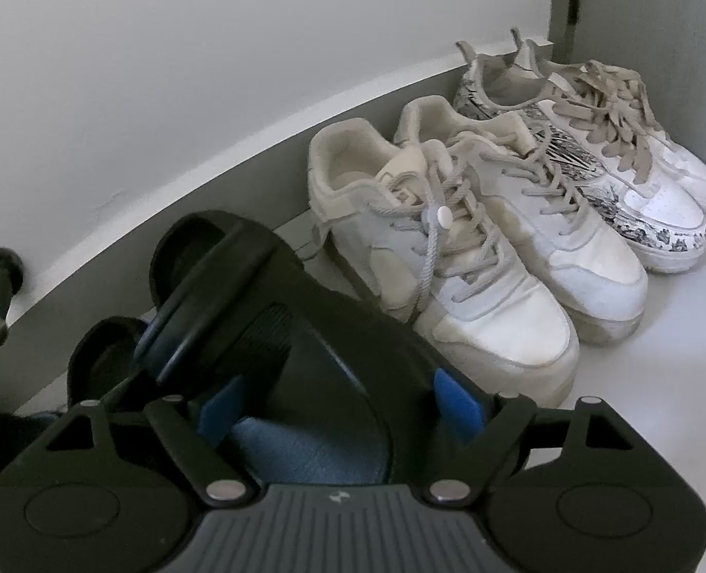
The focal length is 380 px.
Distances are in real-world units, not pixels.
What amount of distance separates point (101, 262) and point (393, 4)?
31.9cm

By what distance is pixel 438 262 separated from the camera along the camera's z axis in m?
0.220

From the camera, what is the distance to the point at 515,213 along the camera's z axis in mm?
245

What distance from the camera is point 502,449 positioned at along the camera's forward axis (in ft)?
0.220

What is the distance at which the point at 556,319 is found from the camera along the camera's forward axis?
208 millimetres

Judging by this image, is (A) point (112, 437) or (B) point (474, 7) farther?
(B) point (474, 7)

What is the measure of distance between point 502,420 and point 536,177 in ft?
0.760

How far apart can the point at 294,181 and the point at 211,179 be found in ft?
0.252

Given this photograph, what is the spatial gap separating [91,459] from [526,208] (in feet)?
0.890

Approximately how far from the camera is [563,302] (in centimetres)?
24.4

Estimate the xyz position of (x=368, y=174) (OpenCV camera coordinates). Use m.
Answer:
(0.012, -0.088, 0.292)

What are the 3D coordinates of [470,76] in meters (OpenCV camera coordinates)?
(0.110, -0.196, 0.307)

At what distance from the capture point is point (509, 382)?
20.4 cm

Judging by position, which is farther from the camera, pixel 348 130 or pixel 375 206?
pixel 348 130

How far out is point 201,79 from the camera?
0.722 ft

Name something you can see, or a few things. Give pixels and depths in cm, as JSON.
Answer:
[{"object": "grey baseboard", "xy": [264, 184], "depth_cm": 29.9}, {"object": "pale floor", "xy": [652, 377], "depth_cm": 23.0}]

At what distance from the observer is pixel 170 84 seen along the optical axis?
208 mm

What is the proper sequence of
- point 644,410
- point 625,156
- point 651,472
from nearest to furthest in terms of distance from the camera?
point 651,472 → point 644,410 → point 625,156
